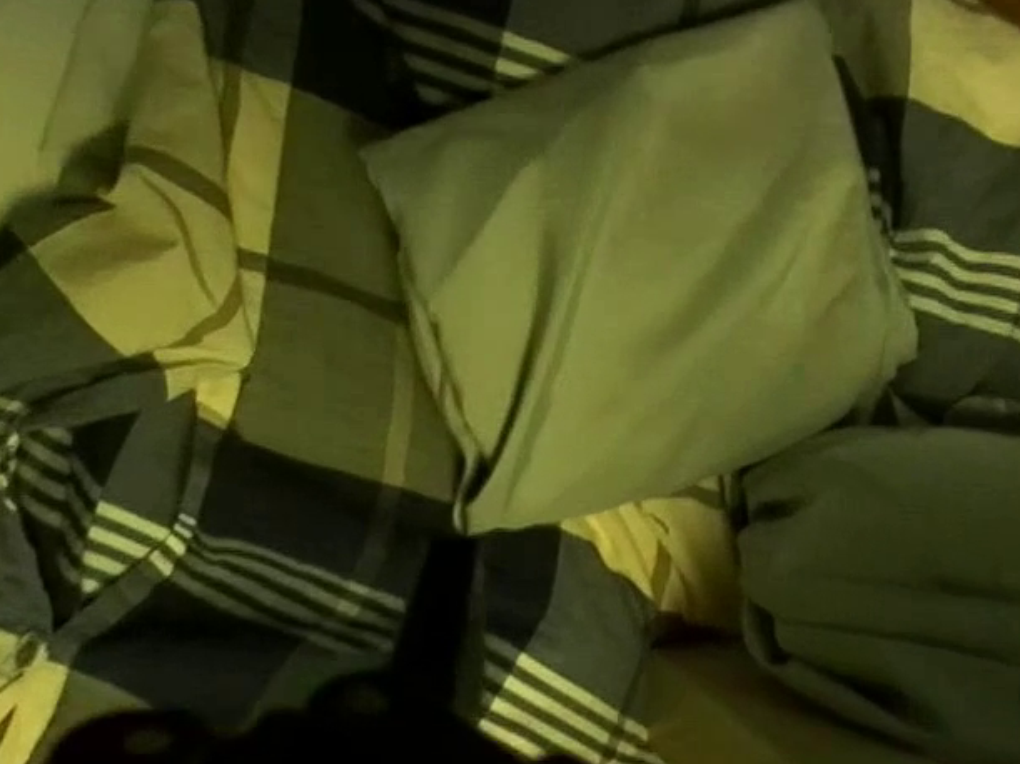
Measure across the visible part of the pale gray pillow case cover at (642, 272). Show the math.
True size ≈ 18.0 cm
Endpoints: (580, 64), (703, 478)
Size in the image = √((703 - 580)² + (478 - 64)²) = 432 px
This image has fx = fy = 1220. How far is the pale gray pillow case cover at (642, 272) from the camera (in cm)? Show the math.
Distance = focal length · true size / size in the image = 1220 · 18.0 / 432 = 50.8 cm
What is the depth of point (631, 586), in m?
0.560
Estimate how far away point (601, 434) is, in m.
0.505
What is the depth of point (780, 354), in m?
0.515
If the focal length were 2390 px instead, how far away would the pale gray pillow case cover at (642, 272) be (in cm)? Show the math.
Distance = focal length · true size / size in the image = 2390 · 18.0 / 432 = 99.6 cm
